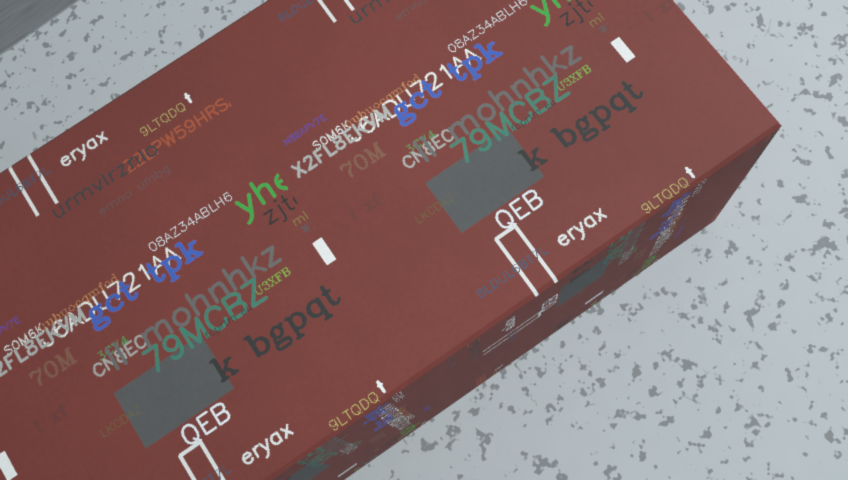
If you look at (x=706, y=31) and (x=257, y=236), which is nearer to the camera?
(x=257, y=236)

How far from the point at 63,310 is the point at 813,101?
189 mm

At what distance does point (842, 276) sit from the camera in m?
0.246

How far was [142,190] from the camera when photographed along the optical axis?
196 mm

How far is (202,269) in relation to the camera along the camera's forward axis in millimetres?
191

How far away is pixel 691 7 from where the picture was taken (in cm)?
26.9

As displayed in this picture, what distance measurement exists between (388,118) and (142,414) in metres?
0.073

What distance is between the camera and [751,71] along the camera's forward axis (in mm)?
262

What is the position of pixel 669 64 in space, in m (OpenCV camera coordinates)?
(0.048, -0.034, 0.194)

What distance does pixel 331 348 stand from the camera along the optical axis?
0.185 meters

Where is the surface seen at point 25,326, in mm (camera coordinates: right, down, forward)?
(-76, 16, 191)

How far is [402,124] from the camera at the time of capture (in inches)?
7.69

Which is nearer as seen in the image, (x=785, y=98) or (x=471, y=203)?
(x=471, y=203)

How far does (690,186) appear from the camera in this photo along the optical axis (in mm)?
188

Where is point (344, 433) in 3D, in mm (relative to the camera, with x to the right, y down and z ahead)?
(-15, 36, 185)

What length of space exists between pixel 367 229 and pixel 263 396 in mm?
37

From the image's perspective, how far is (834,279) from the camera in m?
0.246

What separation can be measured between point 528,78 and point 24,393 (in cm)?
11.3

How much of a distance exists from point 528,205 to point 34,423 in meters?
0.101

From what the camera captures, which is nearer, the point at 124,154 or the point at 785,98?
the point at 124,154

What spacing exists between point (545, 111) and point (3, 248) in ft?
0.357
